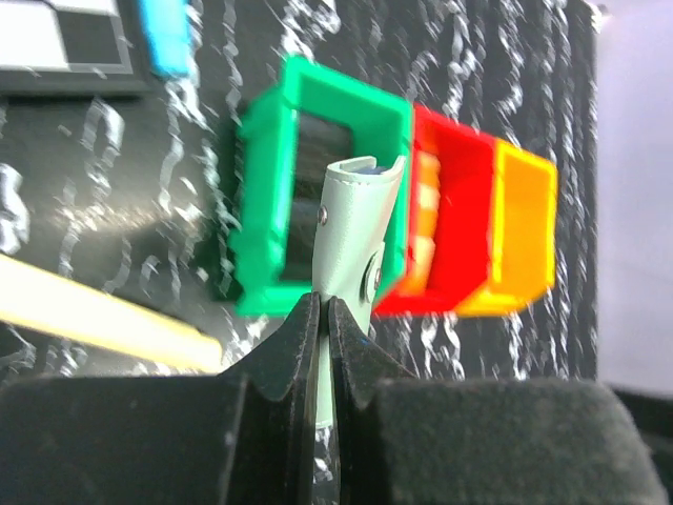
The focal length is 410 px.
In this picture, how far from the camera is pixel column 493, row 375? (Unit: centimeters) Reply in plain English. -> About 53.9cm.
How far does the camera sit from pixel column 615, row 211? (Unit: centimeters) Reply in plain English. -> Roughly 71.3cm from the viewpoint.
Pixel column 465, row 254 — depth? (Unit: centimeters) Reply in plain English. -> That's 42.1cm.
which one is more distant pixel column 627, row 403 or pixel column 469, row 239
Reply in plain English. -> Pixel column 469, row 239 is the farther one.
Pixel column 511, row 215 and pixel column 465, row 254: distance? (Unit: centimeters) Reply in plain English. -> The distance is about 13.2cm.
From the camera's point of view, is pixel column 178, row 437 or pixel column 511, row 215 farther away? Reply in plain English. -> It would be pixel column 511, row 215.
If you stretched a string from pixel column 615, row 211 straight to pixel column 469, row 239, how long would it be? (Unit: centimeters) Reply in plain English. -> Looks like 46.9cm.
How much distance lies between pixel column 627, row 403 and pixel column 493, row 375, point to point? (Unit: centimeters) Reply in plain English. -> My estimate is 56.2cm.
